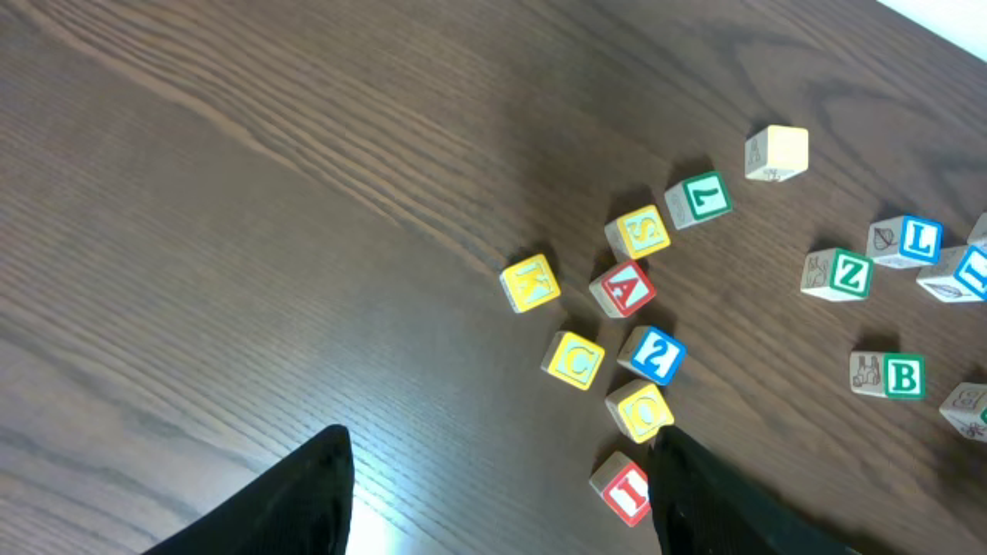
[request] If the photo is revealed on screen with a downward wipe, which of the yellowish block @ column 776, row 151 or the yellowish cube @ column 574, row 356 shows up first?
[reply] The yellowish block
[request] If y grows downward from the top of the photo, does the yellowish block @ column 776, row 151 have a bigger y than the yellowish cube @ column 574, row 356?
[reply] No
[request] On a mirror-reversed display of this view, which side of the yellowish block @ column 776, row 151 would the yellow-faced block @ column 529, row 282 show up on, left or right?
[reply] Right
[request] If the image gets a direction arrow showing which way the gripper must move to reach the yellowish cube @ column 574, row 356, does it point left or right?
[reply] Right
[request] After turning the image a quarter turn clockwise, would the yellowish block @ column 776, row 151 sit below or above the yellow-faced block @ column 529, row 282?
[reply] Below
